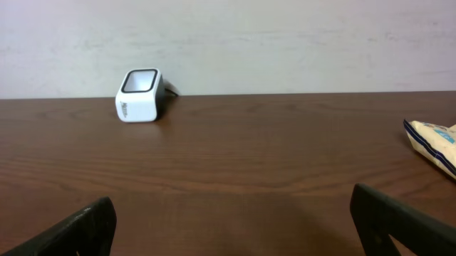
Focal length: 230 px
To center on the packet, the arm must translate right.
